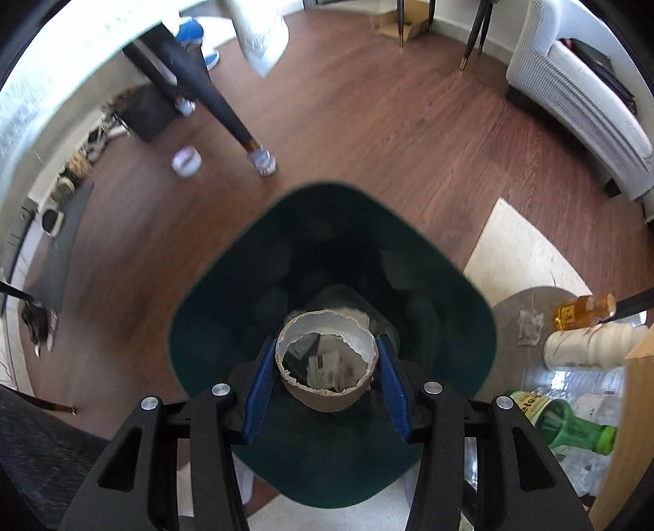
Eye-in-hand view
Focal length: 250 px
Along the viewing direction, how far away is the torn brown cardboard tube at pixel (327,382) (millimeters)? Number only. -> 390
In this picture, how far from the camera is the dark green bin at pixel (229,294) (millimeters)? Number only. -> 226
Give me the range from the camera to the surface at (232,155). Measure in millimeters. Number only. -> 584
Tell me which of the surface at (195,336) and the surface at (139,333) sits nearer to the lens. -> surface at (195,336)
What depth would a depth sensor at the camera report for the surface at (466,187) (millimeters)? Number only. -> 497
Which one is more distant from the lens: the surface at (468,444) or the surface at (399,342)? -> surface at (399,342)
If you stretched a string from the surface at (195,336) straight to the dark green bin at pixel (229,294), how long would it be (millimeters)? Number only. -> 52
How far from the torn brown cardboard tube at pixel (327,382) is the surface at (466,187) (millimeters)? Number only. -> 515
